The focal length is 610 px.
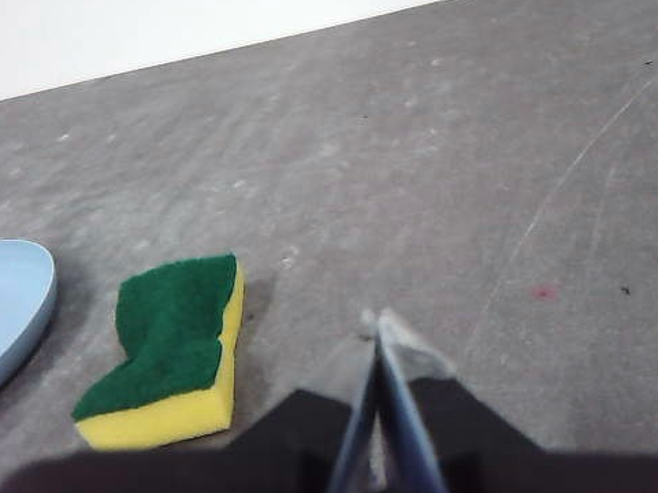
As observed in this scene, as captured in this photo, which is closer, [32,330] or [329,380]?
[329,380]

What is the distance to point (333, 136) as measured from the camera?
1.672 feet

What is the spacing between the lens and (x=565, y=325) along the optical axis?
0.911 feet

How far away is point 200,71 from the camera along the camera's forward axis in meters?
0.77

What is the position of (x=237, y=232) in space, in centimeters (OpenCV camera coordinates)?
(-6.3, -1.0, 43.4)

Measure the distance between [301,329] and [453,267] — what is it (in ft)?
0.29

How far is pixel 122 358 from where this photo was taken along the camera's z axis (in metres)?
0.36

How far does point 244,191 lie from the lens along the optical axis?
481 millimetres

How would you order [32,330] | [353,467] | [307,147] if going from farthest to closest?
[307,147] → [32,330] → [353,467]

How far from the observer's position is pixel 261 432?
3.38 inches

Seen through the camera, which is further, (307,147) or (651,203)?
(307,147)

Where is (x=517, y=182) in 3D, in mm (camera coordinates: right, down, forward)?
(118, -40, 375)

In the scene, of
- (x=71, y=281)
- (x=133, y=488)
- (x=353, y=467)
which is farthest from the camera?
(x=71, y=281)

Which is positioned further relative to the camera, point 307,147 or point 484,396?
point 307,147

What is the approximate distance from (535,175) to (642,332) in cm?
14.0

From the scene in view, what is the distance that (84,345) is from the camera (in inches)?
15.08

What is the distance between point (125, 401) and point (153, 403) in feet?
0.05

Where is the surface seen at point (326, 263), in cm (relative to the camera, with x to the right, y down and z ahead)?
(-0.2, 1.0, 37.2)

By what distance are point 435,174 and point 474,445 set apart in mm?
345

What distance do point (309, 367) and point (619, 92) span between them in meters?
0.30

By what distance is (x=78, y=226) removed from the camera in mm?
516

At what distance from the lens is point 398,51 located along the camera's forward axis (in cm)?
62.6

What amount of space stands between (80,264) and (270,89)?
0.28 metres
